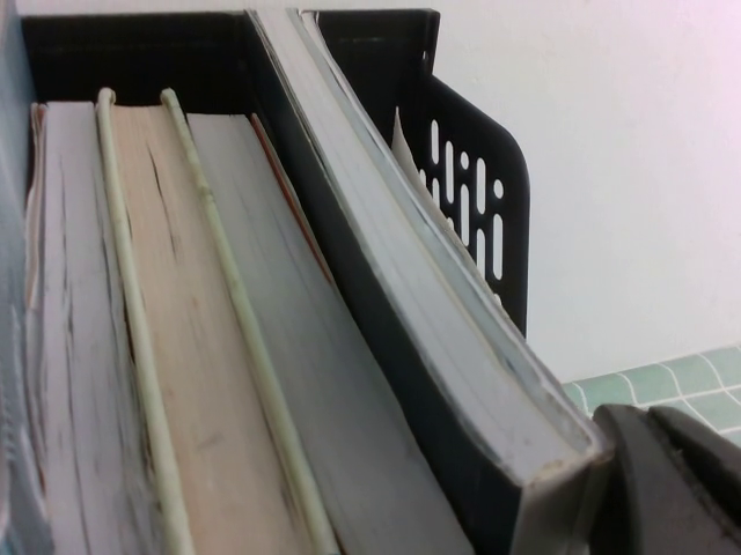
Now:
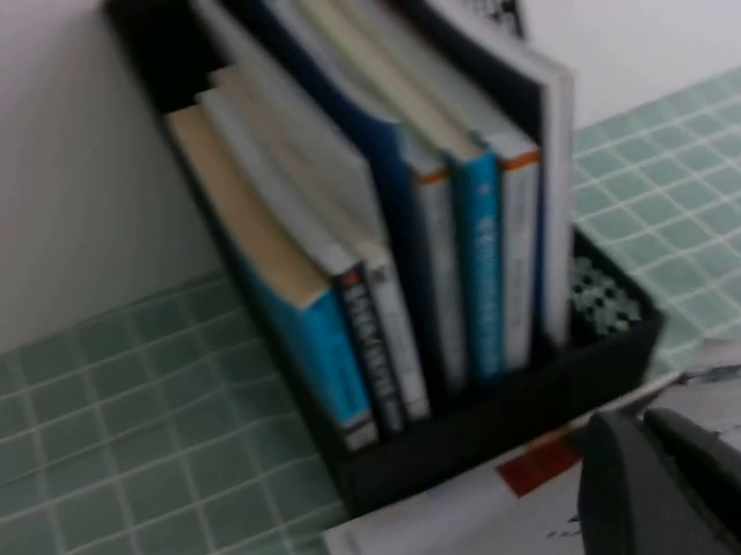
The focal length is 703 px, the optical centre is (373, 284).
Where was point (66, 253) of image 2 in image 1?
out of view
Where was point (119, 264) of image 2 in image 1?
out of view
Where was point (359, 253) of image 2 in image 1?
out of view
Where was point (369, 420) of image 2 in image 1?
out of view
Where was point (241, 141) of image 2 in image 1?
out of view
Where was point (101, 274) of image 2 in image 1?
out of view
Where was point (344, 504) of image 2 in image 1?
out of view
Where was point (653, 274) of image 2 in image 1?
out of view
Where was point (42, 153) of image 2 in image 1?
out of view
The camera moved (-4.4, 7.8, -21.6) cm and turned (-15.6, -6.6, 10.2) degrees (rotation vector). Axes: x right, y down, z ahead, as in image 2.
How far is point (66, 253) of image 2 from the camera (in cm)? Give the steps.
Same point in image 1: out of view, so can't triangulate
Estimated depth ≈ 58.4 cm
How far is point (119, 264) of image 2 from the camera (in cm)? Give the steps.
Same point in image 1: out of view, so can't triangulate
Estimated depth ≈ 61.9 cm
